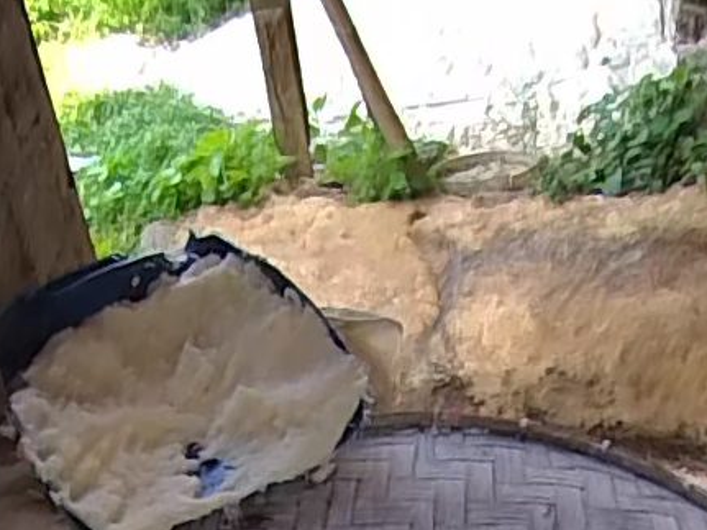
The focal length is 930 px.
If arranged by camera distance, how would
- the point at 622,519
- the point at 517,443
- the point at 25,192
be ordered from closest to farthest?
the point at 622,519
the point at 517,443
the point at 25,192

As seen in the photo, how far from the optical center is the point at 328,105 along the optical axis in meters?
2.611

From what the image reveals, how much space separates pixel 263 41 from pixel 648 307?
101.3cm

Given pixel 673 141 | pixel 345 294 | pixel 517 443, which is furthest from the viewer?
pixel 673 141

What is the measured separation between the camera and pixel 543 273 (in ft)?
6.702

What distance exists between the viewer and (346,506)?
0.829 m

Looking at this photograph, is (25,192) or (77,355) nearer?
(77,355)

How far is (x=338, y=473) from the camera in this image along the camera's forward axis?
2.821 feet

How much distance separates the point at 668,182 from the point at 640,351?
59.5 cm

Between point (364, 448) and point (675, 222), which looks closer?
point (364, 448)

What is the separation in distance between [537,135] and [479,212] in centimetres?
47.3

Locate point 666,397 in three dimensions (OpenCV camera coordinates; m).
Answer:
(0.602, 0.255, 1.781)

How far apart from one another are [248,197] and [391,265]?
409 millimetres

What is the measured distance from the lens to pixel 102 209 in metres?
2.373

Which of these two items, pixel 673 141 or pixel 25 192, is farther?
pixel 673 141

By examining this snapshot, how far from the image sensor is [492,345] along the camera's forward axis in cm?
190.9

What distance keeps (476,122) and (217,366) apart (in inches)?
77.66

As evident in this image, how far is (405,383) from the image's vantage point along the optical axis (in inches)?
75.99

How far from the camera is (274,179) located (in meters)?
2.317

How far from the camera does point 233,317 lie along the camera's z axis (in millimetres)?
945

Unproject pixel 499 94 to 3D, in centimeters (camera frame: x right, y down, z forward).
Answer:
(41.4, -48.4, 261.2)

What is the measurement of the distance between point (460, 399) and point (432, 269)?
358 millimetres

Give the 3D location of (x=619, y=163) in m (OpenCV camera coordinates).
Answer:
(0.673, -0.258, 2.335)
